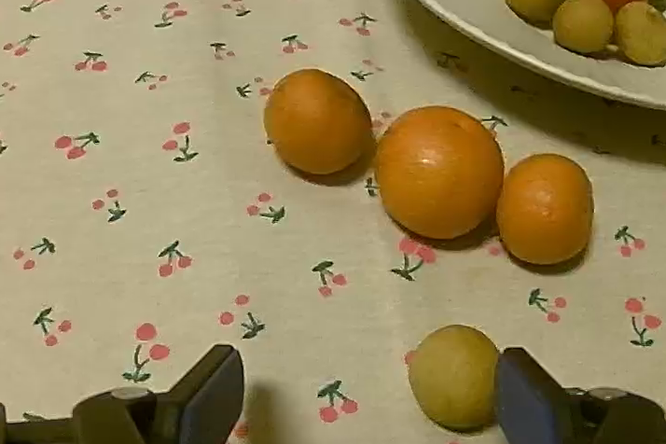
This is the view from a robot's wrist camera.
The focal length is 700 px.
How wide is the yellowish-brown fruit @ column 319, row 124, so I know how far to open the claw?
[A] 1.6 cm
[B] 3.3 cm
[B] 3.3 cm
